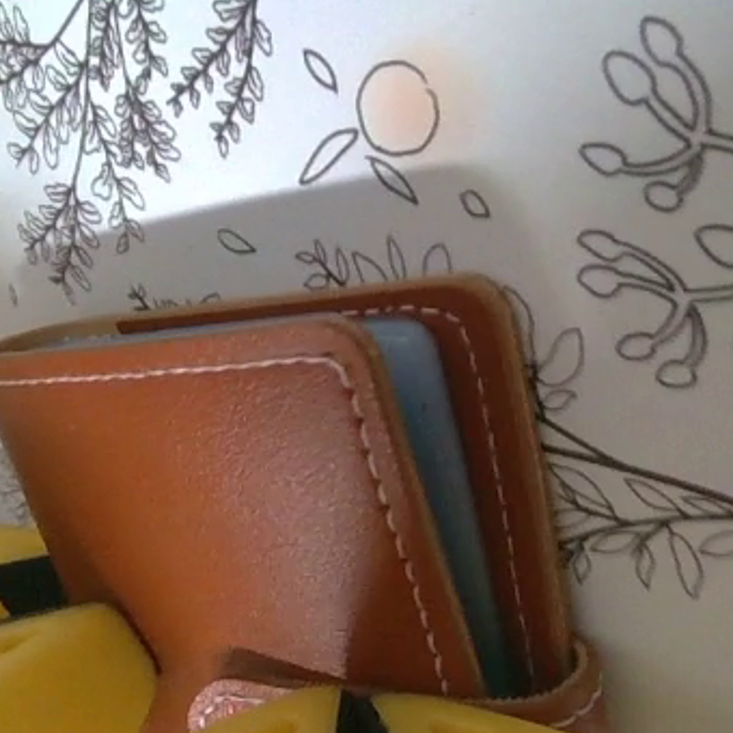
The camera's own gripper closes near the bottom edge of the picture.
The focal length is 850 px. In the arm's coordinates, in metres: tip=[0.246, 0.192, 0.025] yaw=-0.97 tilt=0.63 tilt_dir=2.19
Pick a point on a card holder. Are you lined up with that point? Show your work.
Card holder: pixel (216, 512)
Going straight down, the gripper lands at: (372, 723)
Offset right in the image ≈ -0.021 m
Offset up in the image ≈ 0.021 m
Image right, in the arm's axes = (cos(yaw), sin(yaw)) = (cos(-0.97), sin(-0.97)) = (0.565, -0.825)
Image up, in the arm's axes = (-sin(yaw), cos(yaw)) = (0.825, 0.565)
Move = offset right × image right + offset up × image up = -0.021 × (0.565, -0.825) + 0.021 × (0.825, 0.565) = (0.005, 0.029) m
Target = tip + move = (0.246, 0.192) + (0.005, 0.029) = (0.251, 0.221) m
Distance to move = √(0.005² + 0.029²) = 0.029 m
Lined up (within 0.02 m)? 0.029 ≥ 0.02, so no
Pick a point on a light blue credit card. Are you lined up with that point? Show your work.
Light blue credit card: pixel (425, 464)
Going straight down, the gripper lands at: (372, 723)
Offset right in the image ≈ 0.003 m
Offset up in the image ≈ 0.032 m
Image right, in the arm's axes = (cos(yaw), sin(yaw)) = (cos(-0.97), sin(-0.97)) = (0.565, -0.825)
Image up, in the arm's axes = (-sin(yaw), cos(yaw)) = (0.825, 0.565)
Move = offset right × image right + offset up × image up = 0.003 × (0.565, -0.825) + 0.032 × (0.825, 0.565) = (0.028, 0.016) m
Target = tip + move = (0.246, 0.192) + (0.028, 0.016) = (0.274, 0.208) m
Distance to move = √(0.028² + 0.016²) = 0.032 m
Lined up (within 0.02 m)? 0.032 ≥ 0.02, so no
